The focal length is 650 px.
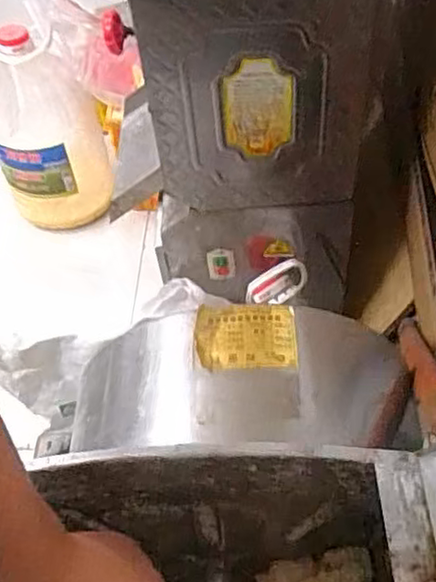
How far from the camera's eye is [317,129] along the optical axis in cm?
92.6

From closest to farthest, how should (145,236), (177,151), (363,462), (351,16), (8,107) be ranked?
(363,462) → (351,16) → (177,151) → (8,107) → (145,236)

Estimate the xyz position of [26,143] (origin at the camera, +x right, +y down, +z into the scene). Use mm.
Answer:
(-436, -339, 1520)

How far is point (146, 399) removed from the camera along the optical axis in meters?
0.607

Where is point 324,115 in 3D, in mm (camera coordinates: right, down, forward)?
(150, -249, 906)

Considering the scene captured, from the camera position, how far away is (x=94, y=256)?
1.810 metres

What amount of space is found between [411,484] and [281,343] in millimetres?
199

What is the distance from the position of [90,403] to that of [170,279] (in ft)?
1.665

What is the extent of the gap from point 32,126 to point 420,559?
133.3cm

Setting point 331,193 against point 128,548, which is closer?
point 128,548

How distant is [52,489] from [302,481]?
183mm

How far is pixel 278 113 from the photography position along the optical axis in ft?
2.921

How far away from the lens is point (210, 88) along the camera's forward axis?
0.859 meters

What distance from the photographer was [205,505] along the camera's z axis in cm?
53.0

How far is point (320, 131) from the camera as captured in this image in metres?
0.930

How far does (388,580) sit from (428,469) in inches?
6.25

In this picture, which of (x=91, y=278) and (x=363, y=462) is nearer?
(x=363, y=462)

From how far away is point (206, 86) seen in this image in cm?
85.8

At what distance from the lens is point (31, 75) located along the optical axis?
4.785 ft

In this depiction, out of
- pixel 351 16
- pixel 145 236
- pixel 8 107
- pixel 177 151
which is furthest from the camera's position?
pixel 145 236

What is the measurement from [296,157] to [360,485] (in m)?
0.580

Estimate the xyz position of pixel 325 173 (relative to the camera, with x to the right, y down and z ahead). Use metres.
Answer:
(0.168, -0.184, 0.998)
